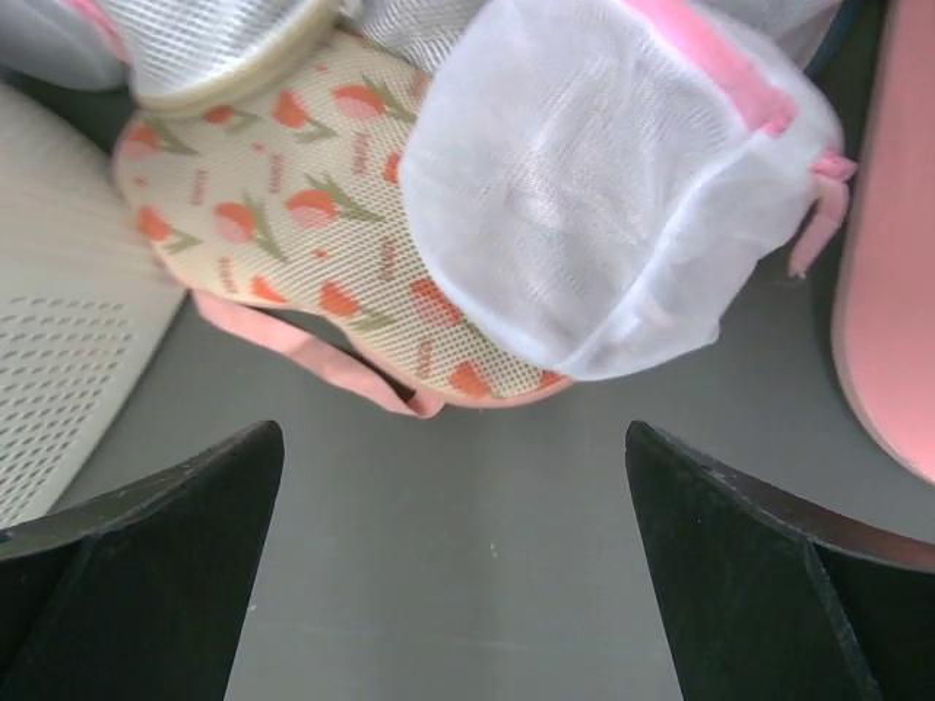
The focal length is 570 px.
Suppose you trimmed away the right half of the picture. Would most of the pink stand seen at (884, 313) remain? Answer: No.
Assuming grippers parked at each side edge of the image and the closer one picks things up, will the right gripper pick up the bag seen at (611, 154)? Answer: Yes.
